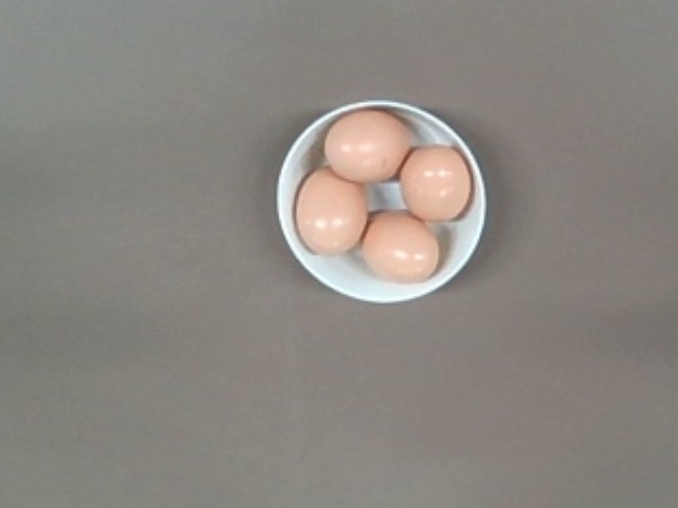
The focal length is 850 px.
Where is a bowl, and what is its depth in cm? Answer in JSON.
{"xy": [345, 271], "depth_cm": 50.7}
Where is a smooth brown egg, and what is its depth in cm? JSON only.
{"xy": [369, 140], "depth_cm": 47.4}
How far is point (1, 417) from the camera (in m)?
0.588
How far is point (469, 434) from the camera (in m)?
0.588
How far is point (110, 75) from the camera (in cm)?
50.9
